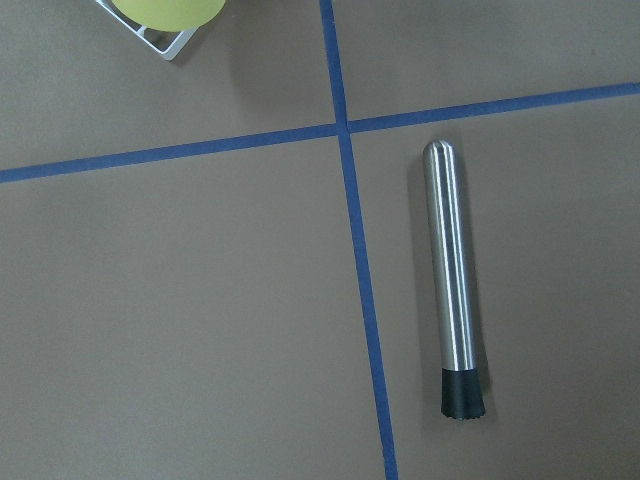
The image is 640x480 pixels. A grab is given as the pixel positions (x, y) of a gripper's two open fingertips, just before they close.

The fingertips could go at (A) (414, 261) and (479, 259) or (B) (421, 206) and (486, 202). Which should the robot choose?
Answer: A

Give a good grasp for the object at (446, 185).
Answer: [[418, 278], [478, 274]]

